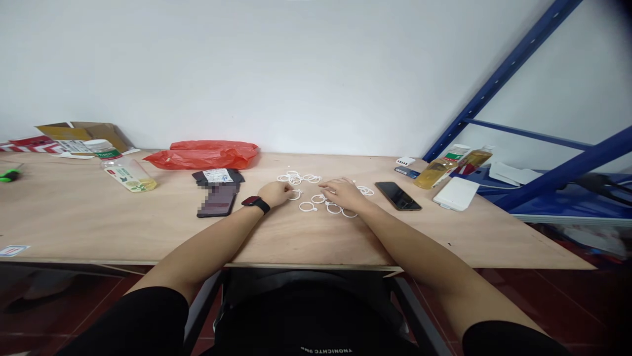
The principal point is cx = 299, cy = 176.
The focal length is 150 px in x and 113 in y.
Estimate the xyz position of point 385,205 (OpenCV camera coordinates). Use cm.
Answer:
(26.0, 11.7, 46.0)

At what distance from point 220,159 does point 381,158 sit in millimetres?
711

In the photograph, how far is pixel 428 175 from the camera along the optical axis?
536mm

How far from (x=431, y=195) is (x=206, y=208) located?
2.305 ft

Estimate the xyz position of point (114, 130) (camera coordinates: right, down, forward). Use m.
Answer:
(-0.819, -0.270, 0.678)

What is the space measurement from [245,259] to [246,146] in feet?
1.794

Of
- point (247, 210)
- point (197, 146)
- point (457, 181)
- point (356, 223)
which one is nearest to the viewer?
point (247, 210)

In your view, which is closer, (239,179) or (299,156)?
(239,179)

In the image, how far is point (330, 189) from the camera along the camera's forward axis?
0.424m

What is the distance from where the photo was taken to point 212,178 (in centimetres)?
52.6

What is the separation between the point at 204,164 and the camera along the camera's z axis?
1.861ft

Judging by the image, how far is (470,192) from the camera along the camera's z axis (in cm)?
49.1

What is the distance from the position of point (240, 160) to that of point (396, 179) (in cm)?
62.1

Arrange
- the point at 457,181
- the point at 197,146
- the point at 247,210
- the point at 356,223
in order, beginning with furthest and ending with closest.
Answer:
the point at 197,146, the point at 457,181, the point at 356,223, the point at 247,210

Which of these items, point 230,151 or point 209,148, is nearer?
point 230,151

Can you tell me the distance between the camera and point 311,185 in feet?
1.731

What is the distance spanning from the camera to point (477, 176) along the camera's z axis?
76.7 centimetres

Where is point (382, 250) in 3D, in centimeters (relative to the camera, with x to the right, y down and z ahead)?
(18.0, 21.0, 32.8)

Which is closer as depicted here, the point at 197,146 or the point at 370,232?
the point at 370,232

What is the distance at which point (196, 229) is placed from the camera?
38.6cm

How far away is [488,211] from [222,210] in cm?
78.7

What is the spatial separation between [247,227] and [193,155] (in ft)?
1.397

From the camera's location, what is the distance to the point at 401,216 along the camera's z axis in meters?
0.424
